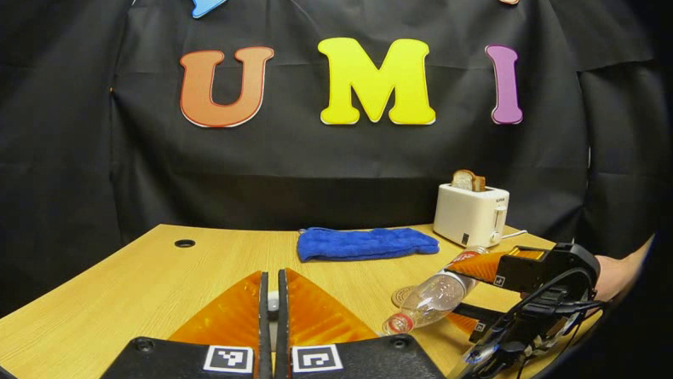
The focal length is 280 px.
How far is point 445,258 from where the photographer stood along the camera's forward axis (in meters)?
0.604

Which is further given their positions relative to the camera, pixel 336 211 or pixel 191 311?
pixel 336 211

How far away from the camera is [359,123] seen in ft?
2.461

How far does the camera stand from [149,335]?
254mm

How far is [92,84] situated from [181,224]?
2.034 ft

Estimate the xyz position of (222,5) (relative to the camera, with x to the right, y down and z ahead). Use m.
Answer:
(-0.359, -0.726, 0.681)

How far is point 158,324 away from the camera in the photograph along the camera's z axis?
0.925 ft

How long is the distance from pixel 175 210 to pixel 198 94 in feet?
1.419

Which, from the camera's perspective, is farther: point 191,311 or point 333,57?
point 333,57

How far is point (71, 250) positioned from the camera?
51.7 centimetres

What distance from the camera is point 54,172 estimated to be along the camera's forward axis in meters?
0.458

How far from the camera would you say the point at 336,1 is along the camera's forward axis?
0.690 metres

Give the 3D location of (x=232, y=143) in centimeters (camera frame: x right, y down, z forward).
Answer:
(-29.3, -14.7, 72.6)

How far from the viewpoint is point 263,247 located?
644 mm

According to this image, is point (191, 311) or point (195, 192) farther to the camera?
point (195, 192)

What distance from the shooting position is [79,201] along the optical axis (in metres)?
0.552

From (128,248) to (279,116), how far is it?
57.5 centimetres

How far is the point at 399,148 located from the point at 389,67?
274 mm

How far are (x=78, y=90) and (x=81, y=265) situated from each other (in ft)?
2.124

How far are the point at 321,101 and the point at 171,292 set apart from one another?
2.152 ft

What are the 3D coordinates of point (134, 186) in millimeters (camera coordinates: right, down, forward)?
(-662, 6, 722)
